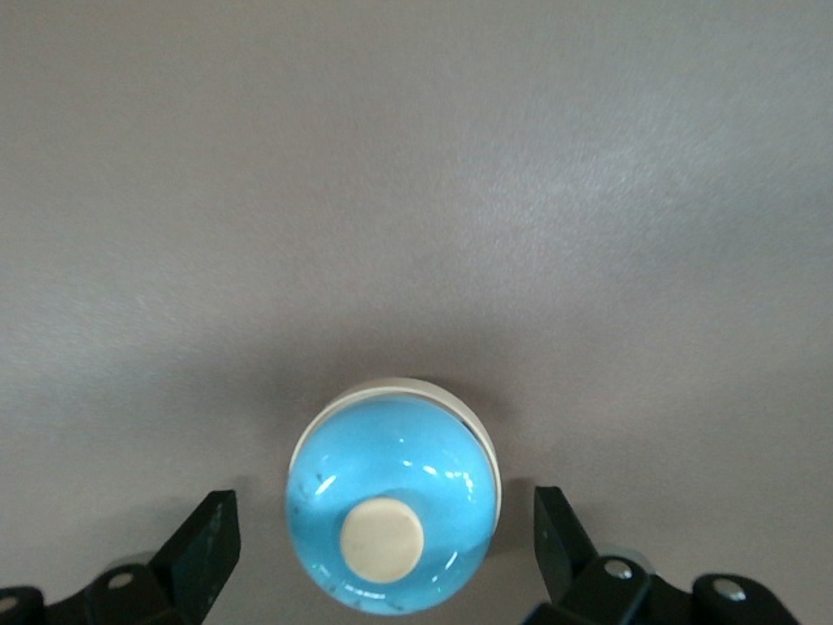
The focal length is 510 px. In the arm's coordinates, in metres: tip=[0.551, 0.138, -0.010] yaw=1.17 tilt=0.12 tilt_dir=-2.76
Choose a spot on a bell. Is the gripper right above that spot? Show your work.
Bell: at (392, 513)
Going straight down, the gripper lands at: (386, 497)
Offset right in the image: about 0.008 m
Offset up in the image: about 0.013 m, ignoring height (the point only appears below the landing spot because of the viewpoint)
Image right, in the arm's axes = (cos(yaw), sin(yaw)) = (cos(1.17), sin(1.17)) = (0.390, 0.921)
Image up, in the arm's axes = (-sin(yaw), cos(yaw)) = (-0.921, 0.390)
Move = offset right * image right + offset up * image up = 0.008 * (0.390, 0.921) + 0.013 * (-0.921, 0.390) = (-0.009, 0.012) m
New position = tip + move = (0.551, 0.138) + (-0.009, 0.012) = (0.542, 0.150) m
Distance to move = sqrt((-0.009)^2 + 0.012^2) = 0.015 m
Lined up (within 0.02 m)? 0.015 < 0.02, so yes
